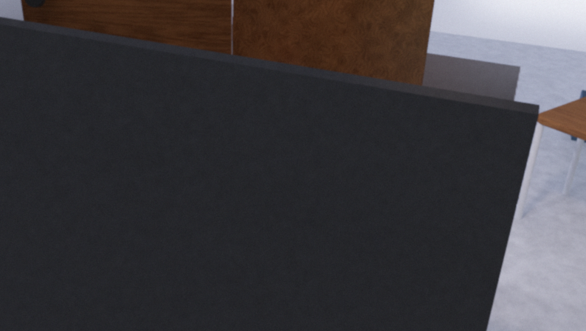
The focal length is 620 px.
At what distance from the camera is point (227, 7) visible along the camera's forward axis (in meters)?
0.867

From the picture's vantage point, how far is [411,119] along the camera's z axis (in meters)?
0.441

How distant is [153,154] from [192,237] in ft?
0.279

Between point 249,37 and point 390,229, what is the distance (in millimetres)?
493

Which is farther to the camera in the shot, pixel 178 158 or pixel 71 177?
pixel 71 177

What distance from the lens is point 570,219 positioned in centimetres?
259.3

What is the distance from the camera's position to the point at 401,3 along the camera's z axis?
0.860 m

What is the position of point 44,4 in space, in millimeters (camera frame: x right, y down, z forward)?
(-350, -227, 868)

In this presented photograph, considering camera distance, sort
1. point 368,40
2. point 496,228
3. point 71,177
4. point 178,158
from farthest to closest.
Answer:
point 368,40, point 71,177, point 178,158, point 496,228

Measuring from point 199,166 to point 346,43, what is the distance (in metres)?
0.432

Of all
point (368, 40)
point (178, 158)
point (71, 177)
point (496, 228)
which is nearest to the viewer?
point (496, 228)

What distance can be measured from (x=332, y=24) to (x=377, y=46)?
7.3 cm

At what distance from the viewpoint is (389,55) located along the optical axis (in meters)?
0.895

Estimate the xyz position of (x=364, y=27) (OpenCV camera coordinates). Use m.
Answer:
(0.102, -0.196, 0.879)

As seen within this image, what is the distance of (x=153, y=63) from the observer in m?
0.503

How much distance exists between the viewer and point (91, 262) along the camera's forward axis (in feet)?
2.066

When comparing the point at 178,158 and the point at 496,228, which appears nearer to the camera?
the point at 496,228

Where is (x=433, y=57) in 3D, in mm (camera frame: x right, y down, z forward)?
(365, -282, 1603)

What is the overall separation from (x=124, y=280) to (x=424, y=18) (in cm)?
53.9

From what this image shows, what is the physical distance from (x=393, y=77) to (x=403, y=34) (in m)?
0.065

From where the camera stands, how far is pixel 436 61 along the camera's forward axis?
1568 millimetres

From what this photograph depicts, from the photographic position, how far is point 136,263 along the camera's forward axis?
60.6 centimetres
